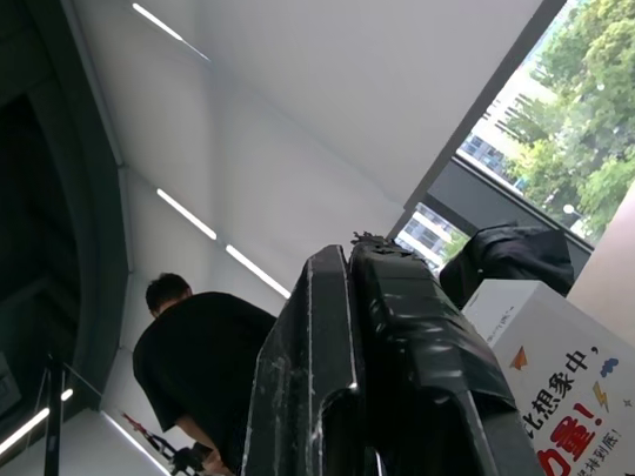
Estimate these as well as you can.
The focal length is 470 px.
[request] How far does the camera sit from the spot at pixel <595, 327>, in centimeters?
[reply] 26.1
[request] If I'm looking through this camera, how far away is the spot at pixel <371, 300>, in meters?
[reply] 0.071
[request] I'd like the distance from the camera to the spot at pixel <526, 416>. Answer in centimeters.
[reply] 26.3
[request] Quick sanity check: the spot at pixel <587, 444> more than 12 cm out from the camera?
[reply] Yes.
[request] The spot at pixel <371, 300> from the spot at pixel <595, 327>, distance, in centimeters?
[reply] 24.2
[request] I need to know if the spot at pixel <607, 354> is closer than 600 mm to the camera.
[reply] Yes.
